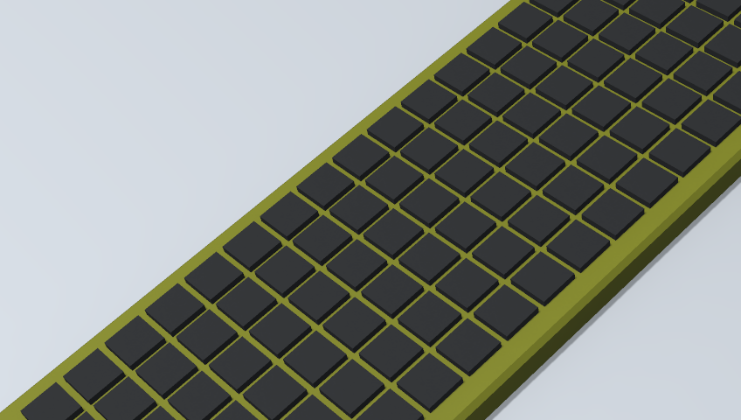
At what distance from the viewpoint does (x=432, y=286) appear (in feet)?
1.706

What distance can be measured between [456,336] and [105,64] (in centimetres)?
23.9

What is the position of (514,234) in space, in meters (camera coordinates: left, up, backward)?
(-0.052, -0.009, -0.525)

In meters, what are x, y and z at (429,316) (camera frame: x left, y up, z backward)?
(-0.021, -0.037, -0.508)

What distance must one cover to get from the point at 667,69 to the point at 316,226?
15.1 centimetres

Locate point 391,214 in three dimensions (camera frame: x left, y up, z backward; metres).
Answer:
(-0.008, -0.002, -0.541)

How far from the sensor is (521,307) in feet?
1.652

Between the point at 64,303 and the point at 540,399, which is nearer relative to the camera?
the point at 540,399

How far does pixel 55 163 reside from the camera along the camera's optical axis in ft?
2.017

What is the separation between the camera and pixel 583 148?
1.802 feet

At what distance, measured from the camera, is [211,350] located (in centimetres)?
51.4

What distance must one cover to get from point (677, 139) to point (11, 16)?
325 mm

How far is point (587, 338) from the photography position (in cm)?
51.1

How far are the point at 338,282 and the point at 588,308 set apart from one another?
91 mm

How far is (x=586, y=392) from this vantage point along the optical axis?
1.629 feet

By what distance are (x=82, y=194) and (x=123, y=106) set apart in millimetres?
51

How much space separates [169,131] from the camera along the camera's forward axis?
0.616 meters

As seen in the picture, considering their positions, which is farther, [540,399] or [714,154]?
[714,154]

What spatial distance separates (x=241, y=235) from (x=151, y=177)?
71 mm

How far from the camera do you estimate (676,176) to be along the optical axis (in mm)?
534

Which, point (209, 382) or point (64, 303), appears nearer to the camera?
point (209, 382)
